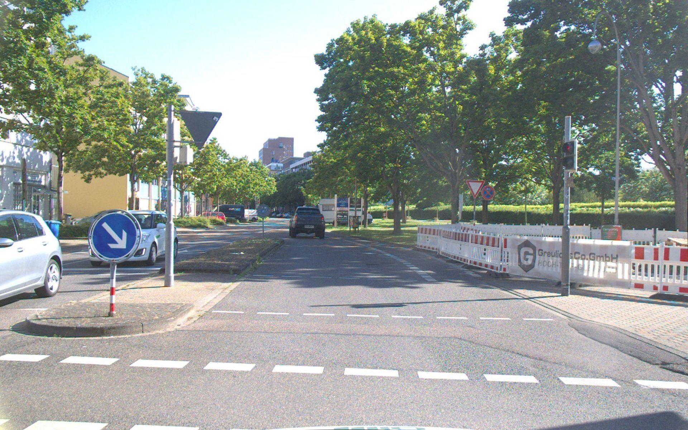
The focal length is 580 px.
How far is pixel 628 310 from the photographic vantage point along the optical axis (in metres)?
9.44

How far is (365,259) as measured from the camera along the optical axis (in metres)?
18.9

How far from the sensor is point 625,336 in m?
7.28

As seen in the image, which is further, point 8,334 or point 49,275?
point 49,275

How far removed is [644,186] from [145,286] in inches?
2822

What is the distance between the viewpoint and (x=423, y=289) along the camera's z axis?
11909mm

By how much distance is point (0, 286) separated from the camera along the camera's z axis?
8125 millimetres

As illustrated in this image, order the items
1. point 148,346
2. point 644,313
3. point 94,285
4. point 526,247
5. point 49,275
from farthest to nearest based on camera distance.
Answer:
point 526,247, point 94,285, point 49,275, point 644,313, point 148,346

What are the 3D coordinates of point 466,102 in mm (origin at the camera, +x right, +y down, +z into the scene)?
(5520, -4912, 27373)

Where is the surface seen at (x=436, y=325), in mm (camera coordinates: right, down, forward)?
(1211, 1507, 8018)

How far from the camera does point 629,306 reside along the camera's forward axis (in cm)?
987

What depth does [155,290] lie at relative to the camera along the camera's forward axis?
1058 cm

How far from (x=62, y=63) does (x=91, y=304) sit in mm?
18026

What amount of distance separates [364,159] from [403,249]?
15.1 metres

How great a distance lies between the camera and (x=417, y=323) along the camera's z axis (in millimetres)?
8179

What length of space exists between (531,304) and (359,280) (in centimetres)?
428

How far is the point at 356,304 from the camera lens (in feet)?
32.1

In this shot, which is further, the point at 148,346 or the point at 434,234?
the point at 434,234

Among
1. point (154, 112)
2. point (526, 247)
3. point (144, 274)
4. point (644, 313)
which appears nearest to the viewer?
point (644, 313)

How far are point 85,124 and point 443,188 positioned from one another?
30517mm

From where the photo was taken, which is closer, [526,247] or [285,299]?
[285,299]

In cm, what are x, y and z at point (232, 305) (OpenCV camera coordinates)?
(-191, 145, 938)

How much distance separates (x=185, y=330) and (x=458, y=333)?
3.50 meters
